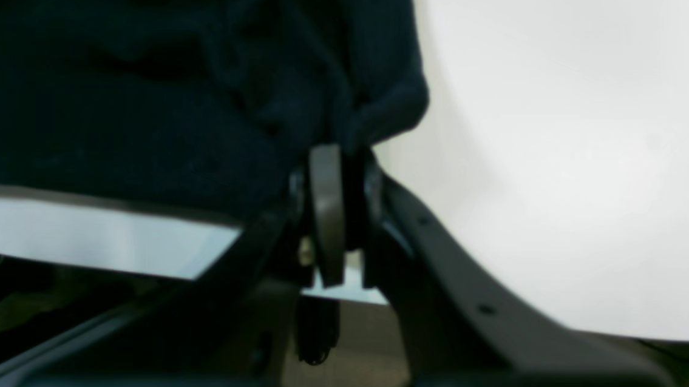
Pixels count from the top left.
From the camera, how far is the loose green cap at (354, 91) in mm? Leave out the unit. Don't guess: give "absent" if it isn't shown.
absent

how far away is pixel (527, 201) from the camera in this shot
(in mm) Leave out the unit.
126

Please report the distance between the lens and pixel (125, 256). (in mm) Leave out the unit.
166

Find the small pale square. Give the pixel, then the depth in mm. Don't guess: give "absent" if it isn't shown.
absent

